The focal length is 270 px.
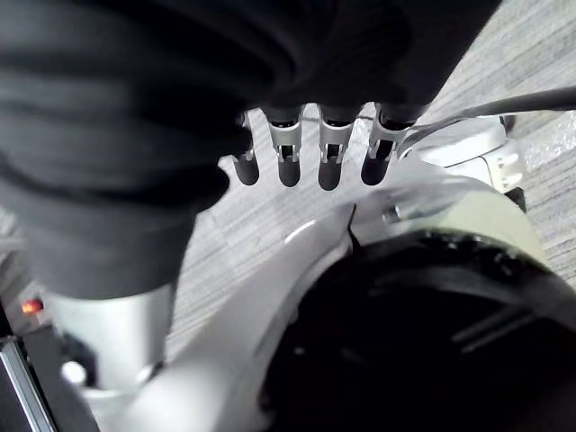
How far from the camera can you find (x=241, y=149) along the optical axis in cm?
6.5

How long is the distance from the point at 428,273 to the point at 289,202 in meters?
0.55

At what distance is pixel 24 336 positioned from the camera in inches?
41.02

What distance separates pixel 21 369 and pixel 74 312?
4.334ft

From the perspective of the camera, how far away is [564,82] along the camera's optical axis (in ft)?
1.46

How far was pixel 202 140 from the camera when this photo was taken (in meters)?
0.05

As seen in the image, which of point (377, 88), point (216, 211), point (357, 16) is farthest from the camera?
point (216, 211)

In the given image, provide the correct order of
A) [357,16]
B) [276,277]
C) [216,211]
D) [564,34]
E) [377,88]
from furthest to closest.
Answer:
1. [216,211]
2. [564,34]
3. [276,277]
4. [377,88]
5. [357,16]

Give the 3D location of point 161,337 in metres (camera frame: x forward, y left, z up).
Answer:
(0.087, 0.037, -0.035)

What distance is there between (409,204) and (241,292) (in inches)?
3.84

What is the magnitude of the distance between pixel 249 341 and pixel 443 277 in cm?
7.7

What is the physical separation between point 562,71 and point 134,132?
682 millimetres

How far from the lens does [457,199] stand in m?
0.14

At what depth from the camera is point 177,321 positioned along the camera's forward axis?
0.82 meters

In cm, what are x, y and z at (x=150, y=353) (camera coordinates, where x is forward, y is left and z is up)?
(8.6, 4.0, -3.9)

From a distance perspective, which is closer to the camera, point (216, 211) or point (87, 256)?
point (87, 256)

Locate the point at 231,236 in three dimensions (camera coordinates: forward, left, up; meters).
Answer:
(0.726, 0.128, -0.023)

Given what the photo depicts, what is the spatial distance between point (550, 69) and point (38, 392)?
162.1cm

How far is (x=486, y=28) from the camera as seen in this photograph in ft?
1.57

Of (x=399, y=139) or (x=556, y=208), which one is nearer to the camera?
(x=399, y=139)

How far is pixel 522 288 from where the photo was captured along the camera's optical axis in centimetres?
9.8

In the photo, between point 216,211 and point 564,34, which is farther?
point 216,211

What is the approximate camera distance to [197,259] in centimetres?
77.3
